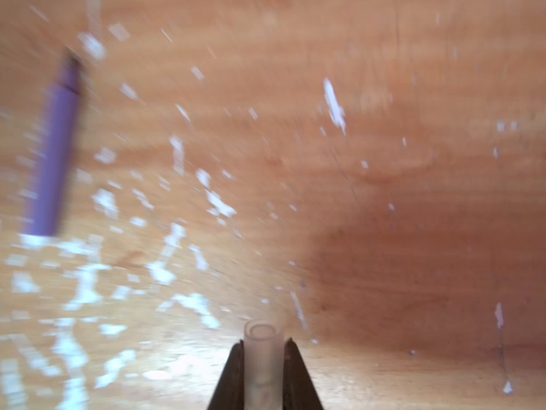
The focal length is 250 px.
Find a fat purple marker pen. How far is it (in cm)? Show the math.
Location: (53, 164)
Opposite edges: (39, 236), (75, 55)
Apparent size = sqrt((75 - 39)**2 + (236 - 55)**2) = 185 px
Physical size ~ 12.3 cm
Distance = focal length * physical size / apparent size = 250 * 12.3 / 185 = 16.6 cm
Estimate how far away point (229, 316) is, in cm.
14.9
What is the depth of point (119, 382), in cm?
15.6
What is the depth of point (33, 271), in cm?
17.1
